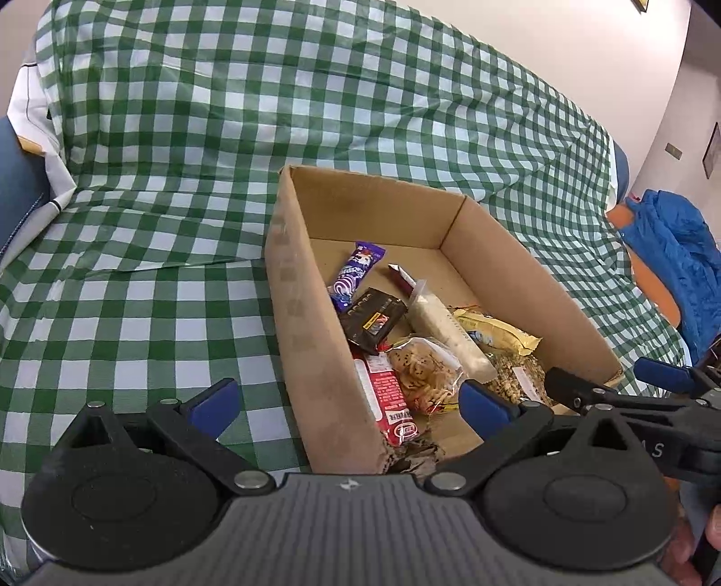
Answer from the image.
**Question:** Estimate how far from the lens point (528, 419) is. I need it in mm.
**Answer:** Approximately 81 millimeters.

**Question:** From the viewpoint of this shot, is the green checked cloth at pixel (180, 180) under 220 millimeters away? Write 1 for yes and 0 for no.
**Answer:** 0

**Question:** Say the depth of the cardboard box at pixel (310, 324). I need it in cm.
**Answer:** Approximately 22.8 centimeters.

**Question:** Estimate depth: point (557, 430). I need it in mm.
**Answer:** Approximately 77 millimeters.

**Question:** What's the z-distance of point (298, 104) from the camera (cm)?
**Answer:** Approximately 52.9 centimeters.

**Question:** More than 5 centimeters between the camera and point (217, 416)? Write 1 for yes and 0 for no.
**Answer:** 1

